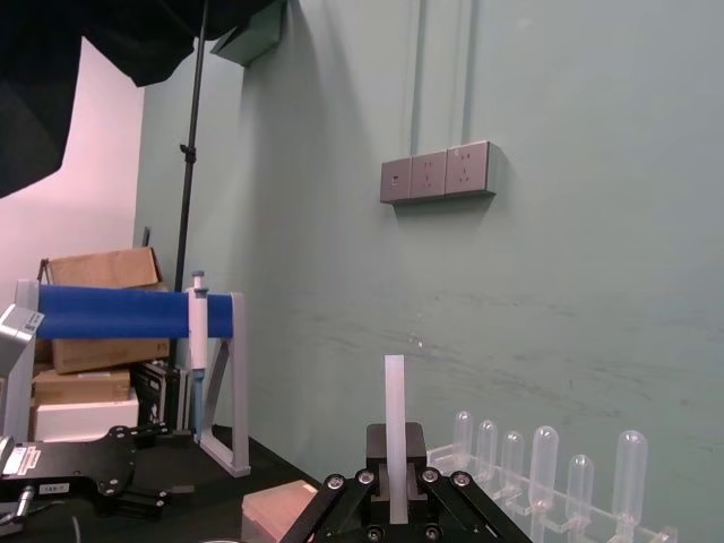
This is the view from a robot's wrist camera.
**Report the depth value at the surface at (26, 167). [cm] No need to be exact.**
110 cm

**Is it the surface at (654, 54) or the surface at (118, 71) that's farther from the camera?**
the surface at (118, 71)

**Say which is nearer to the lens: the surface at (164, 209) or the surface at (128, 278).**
the surface at (128, 278)

